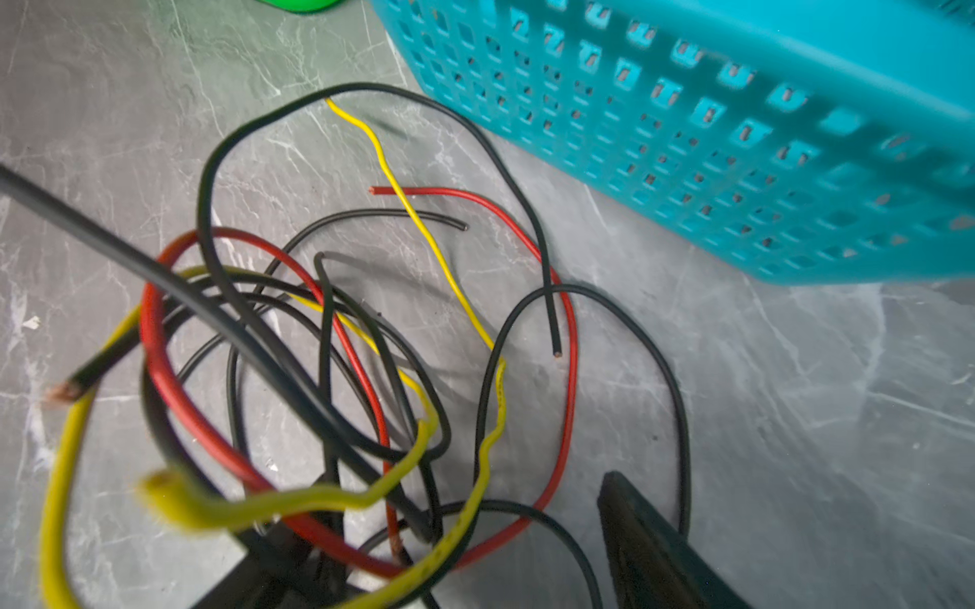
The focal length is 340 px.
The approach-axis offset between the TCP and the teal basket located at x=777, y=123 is 2.2 centimetres.
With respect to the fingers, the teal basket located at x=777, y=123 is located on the right.
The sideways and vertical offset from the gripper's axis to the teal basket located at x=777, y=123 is 6.6 centimetres right and 8.6 centimetres up.
